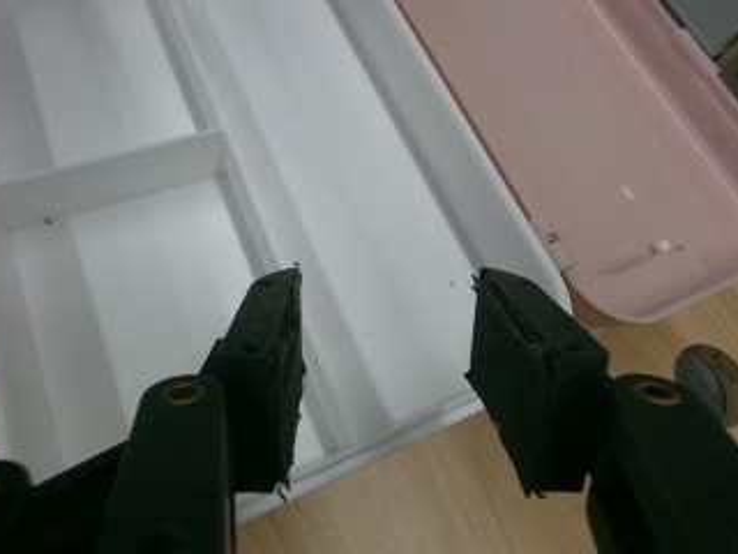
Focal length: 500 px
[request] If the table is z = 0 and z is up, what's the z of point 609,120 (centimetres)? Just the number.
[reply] 8.8
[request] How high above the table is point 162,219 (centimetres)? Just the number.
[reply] 10.4
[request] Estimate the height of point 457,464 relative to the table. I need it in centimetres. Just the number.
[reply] 0.0
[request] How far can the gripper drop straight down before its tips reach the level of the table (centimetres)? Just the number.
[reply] 15.5
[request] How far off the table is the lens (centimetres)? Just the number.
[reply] 25.9
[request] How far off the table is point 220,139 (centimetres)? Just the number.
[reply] 11.9
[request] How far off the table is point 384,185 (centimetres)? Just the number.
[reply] 10.5
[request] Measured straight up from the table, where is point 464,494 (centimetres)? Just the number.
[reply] 0.0
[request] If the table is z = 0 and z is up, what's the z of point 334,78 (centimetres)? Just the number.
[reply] 10.6
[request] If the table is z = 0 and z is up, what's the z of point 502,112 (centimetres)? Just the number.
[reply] 9.0
